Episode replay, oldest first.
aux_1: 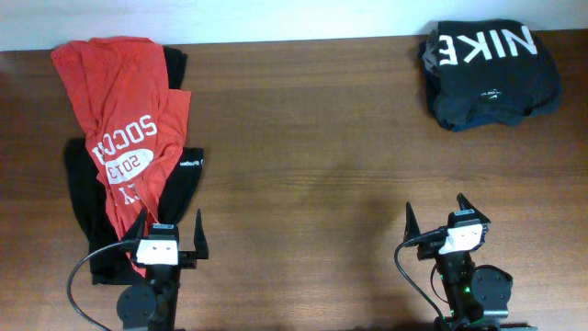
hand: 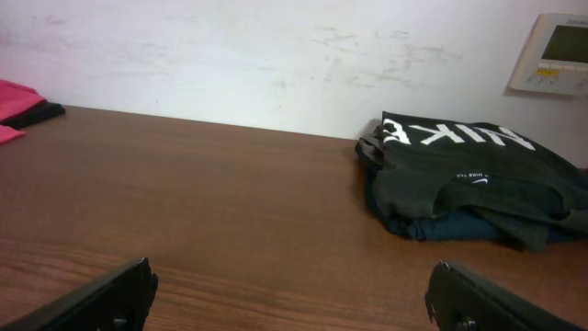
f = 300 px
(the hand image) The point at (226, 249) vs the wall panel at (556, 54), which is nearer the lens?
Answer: the point at (226, 249)
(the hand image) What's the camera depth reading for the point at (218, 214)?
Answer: around 383 millimetres
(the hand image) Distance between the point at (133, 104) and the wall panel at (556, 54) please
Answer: around 798 millimetres
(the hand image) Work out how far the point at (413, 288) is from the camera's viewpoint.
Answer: around 303 millimetres
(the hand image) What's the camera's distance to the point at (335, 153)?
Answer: around 557 millimetres
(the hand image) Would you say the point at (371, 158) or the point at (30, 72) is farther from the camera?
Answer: the point at (30, 72)
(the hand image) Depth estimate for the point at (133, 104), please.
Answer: around 640 millimetres
